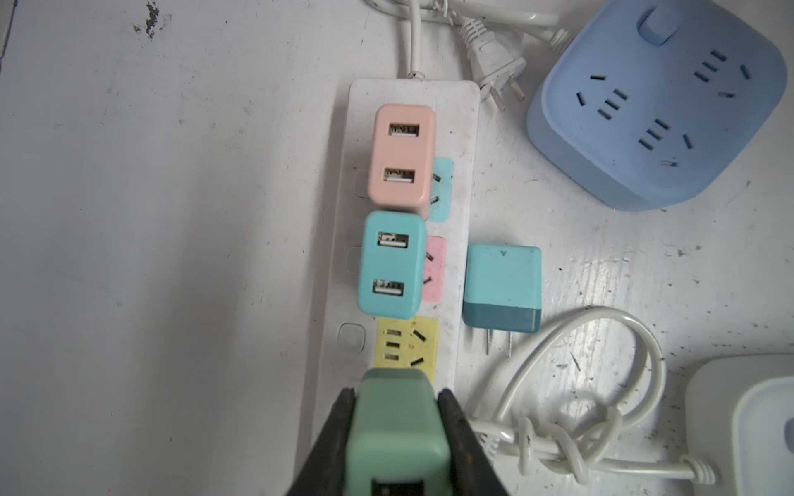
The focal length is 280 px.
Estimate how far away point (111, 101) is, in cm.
22.7
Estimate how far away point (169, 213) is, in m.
0.214
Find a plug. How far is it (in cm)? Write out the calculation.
Position in the image: (395, 231)
Edges: (360, 261), (423, 267)
Size in pixels = √((423 − 360)² + (267 − 261)²) = 63 px
Actual size ≈ 2.5 cm
Depth = focal length × actual size ÷ size in pixels = 280 × 2.5 ÷ 63 = 11.1 cm
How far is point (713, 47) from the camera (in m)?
0.142
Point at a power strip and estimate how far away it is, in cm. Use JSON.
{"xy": [450, 97], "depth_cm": 15.8}
